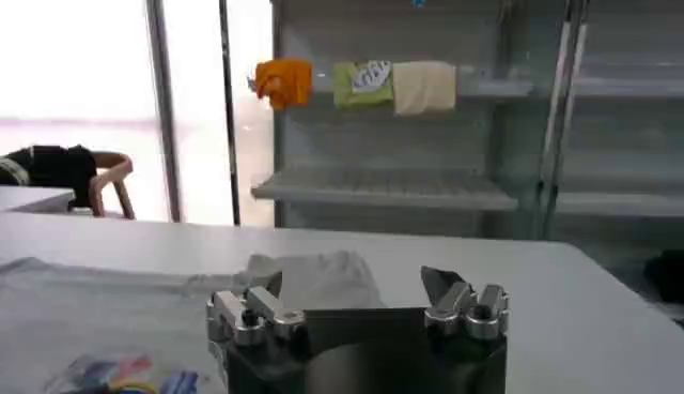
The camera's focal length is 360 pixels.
Query: Quick one: depth of point (4, 182)? Tell me briefly.
Result: Looks like 1.55 m.
Query: Kindly provide the distance between point (4, 182) and point (66, 339). Tell me briefly.
Result: Around 1.72 m, point to point.
Query: Depth estimate for point (609, 141), please. Tell me briefly.
Result: Depth: 1.40 m.
Query: Calculate the distance from point (197, 115) to point (666, 133). Tell me briefly.
Result: Around 2.09 m, point to point.
Query: What distance is point (610, 262) from the camera at? Tell me briefly.
Result: Point (610, 262) sits about 1.48 m away.
Query: Depth to point (66, 339), please. Tell me briefly.
Result: That's 0.37 m.
Query: Point (197, 115) or point (666, 133), farther from camera? Tell me briefly.
Result: point (197, 115)
